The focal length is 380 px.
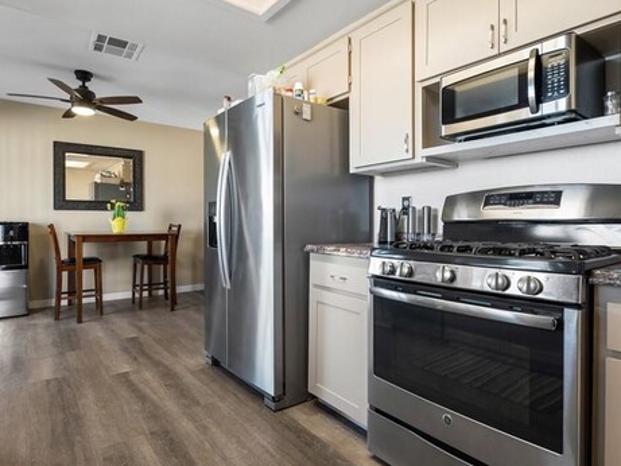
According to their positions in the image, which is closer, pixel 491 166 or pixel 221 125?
pixel 491 166

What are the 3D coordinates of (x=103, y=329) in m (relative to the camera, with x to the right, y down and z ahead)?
(-2.02, 0.93, 3.66)

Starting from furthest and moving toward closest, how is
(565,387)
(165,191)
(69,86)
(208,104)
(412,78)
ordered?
(165,191)
(208,104)
(69,86)
(412,78)
(565,387)

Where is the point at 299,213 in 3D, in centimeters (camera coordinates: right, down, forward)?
(-7, -12, 226)

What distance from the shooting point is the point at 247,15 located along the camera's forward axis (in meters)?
2.28

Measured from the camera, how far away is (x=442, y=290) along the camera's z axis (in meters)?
1.48

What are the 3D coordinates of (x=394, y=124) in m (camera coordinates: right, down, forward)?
(0.46, -0.60, 2.13)

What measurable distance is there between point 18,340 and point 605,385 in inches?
159

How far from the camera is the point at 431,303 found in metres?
1.51

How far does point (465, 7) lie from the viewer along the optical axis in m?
1.80

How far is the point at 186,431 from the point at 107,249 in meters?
3.69

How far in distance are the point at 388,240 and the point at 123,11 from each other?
2073 millimetres

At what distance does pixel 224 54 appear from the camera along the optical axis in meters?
2.80

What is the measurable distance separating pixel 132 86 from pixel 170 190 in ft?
6.02

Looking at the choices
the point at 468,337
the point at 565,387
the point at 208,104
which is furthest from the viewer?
the point at 208,104

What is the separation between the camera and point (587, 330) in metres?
1.17

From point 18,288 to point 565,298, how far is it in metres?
4.82

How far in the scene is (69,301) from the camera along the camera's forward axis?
452 centimetres

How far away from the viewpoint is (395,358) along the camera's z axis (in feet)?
5.50

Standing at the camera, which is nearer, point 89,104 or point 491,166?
point 491,166

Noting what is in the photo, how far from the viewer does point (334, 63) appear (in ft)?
8.33

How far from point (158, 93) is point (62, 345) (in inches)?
104

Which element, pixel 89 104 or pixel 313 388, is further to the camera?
pixel 89 104
